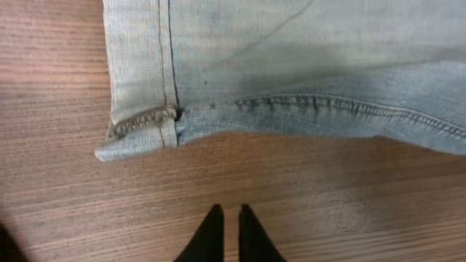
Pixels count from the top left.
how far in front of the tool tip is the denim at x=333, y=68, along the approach About 0.092 m
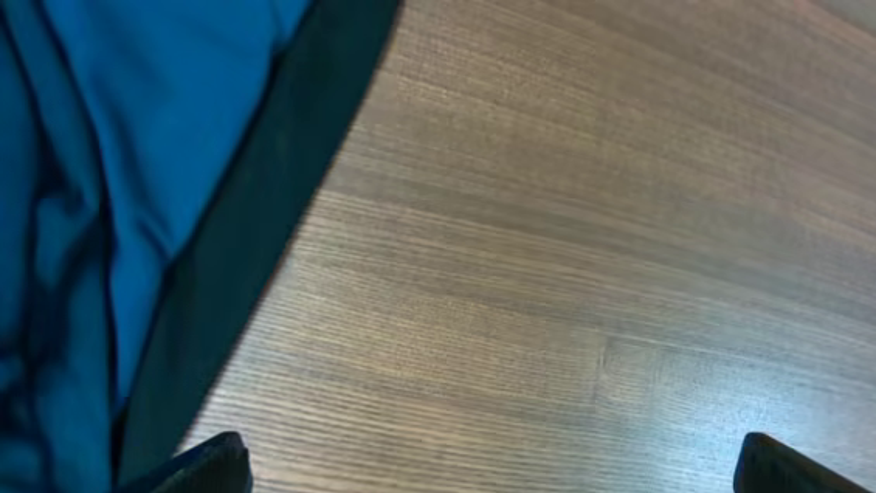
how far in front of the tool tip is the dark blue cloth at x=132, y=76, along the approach About 0.146 m
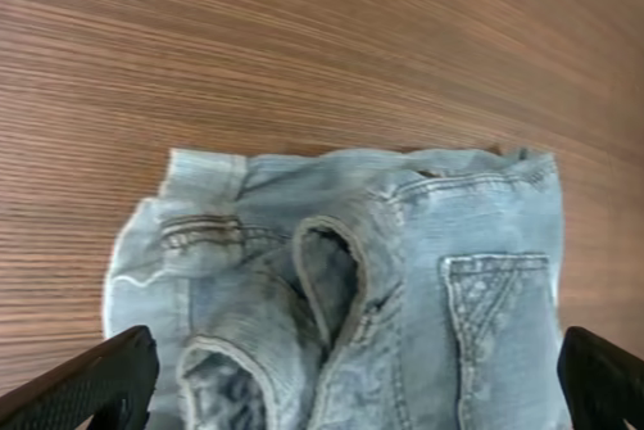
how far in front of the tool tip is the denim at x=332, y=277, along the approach About 0.057 m
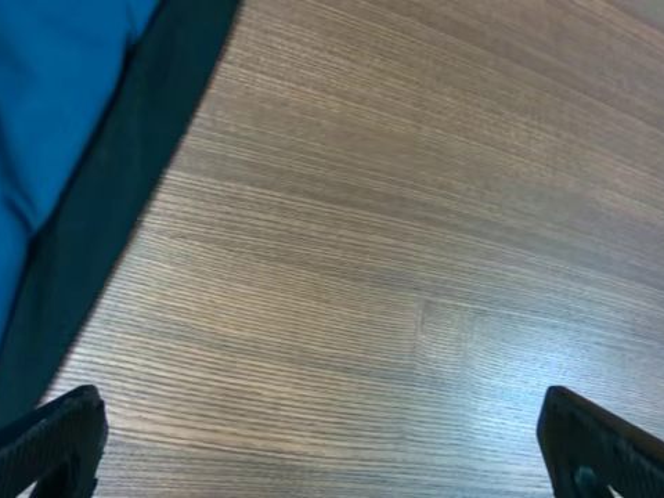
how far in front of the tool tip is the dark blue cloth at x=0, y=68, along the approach About 0.146 m
